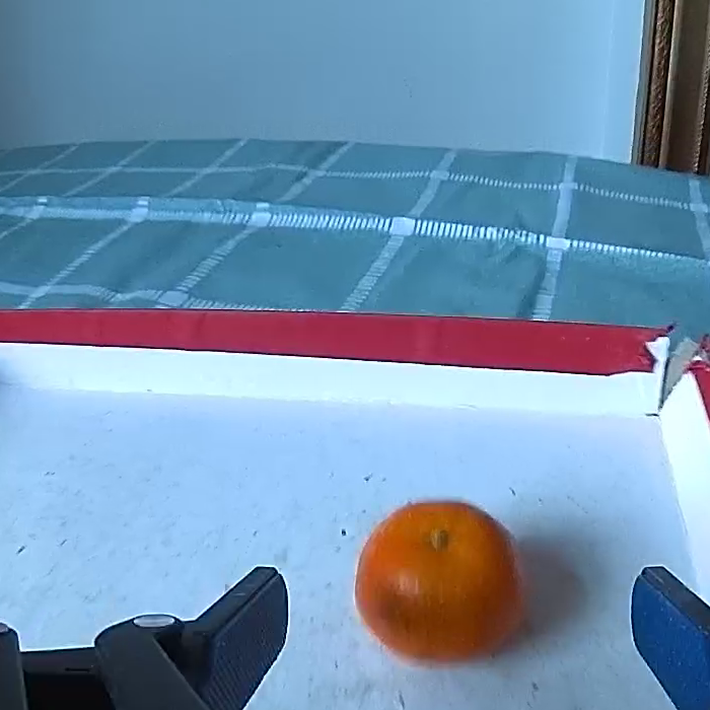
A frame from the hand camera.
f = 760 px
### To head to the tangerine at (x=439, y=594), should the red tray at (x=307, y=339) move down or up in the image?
down

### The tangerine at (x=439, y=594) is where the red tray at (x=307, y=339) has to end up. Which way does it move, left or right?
right

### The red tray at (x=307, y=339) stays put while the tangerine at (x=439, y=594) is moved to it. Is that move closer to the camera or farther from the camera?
farther

